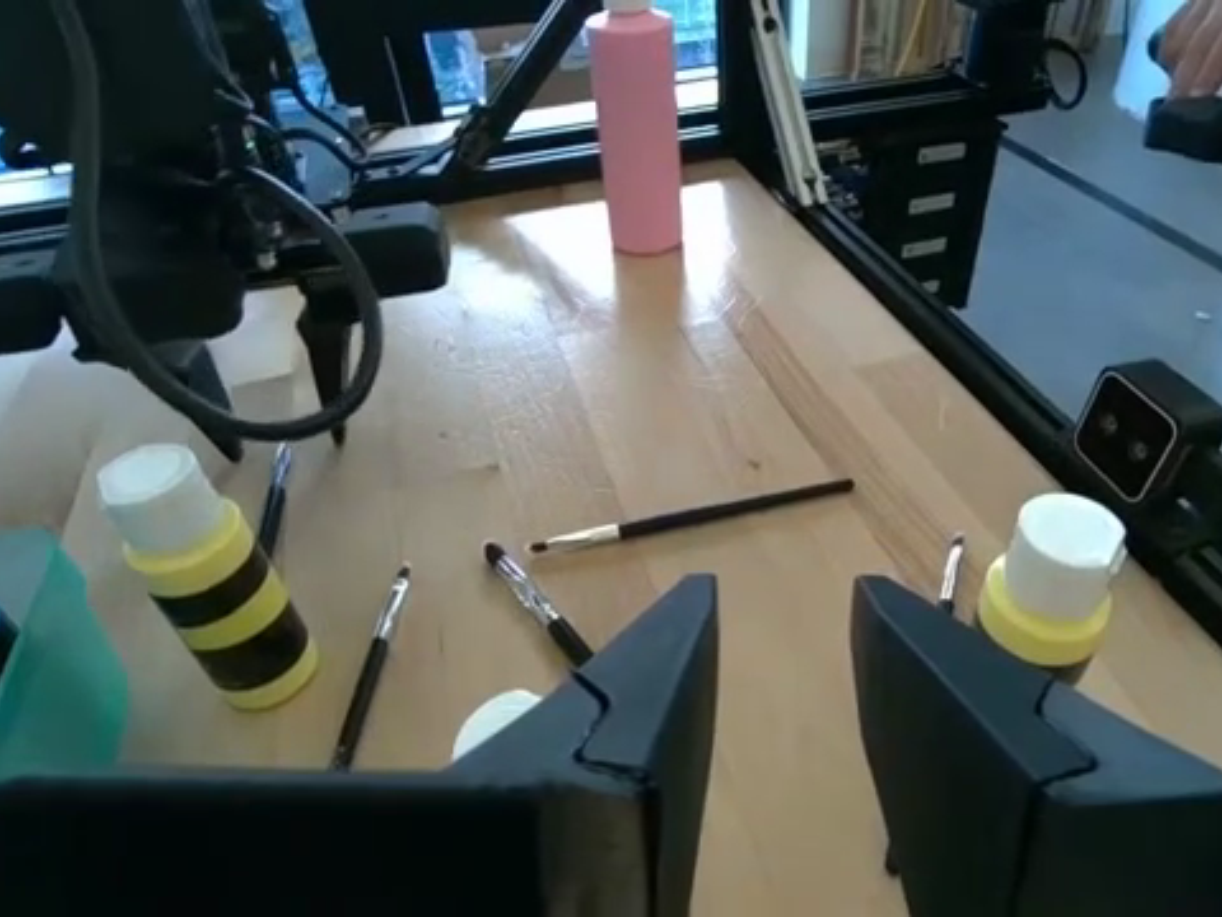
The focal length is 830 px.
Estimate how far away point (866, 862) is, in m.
0.246
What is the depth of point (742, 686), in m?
0.292
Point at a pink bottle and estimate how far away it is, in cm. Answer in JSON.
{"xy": [622, 123], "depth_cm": 48.4}
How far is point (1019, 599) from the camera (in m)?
0.218
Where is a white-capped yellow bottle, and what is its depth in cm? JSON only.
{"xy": [207, 571], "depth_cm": 24.8}
